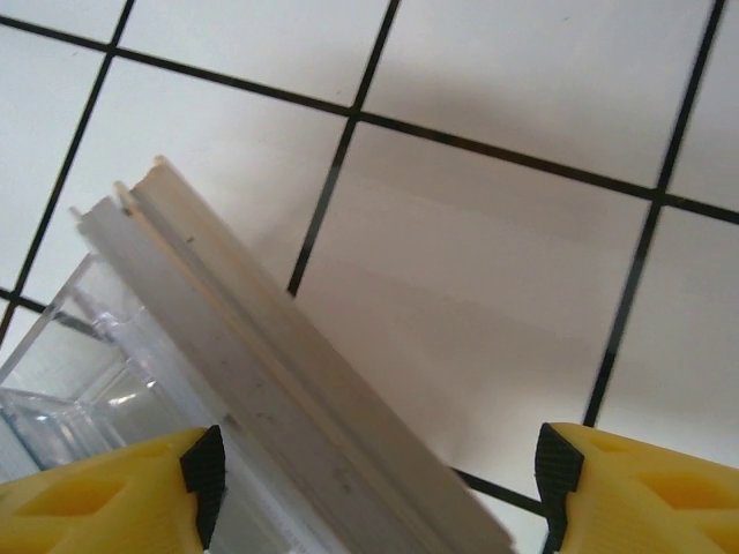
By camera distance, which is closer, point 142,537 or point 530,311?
point 142,537

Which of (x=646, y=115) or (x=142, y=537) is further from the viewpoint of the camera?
(x=646, y=115)

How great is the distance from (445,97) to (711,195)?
0.285 ft

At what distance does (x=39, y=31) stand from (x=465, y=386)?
20.9 centimetres

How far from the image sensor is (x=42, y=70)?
175 mm

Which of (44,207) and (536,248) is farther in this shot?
(44,207)

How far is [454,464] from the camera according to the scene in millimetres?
138

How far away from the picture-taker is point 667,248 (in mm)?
136

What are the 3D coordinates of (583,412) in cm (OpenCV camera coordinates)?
(6.4, 3.9, 13.5)

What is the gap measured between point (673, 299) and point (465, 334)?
0.06 m

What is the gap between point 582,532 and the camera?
2.92 inches

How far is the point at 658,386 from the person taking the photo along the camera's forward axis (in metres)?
0.13

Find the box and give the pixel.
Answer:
[290, 382]

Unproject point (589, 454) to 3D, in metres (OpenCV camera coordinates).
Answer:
(0.036, 0.028, 0.074)

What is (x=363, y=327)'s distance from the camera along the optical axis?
14.7 cm

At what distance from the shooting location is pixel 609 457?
2.85 inches

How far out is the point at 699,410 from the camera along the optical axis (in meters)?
0.13
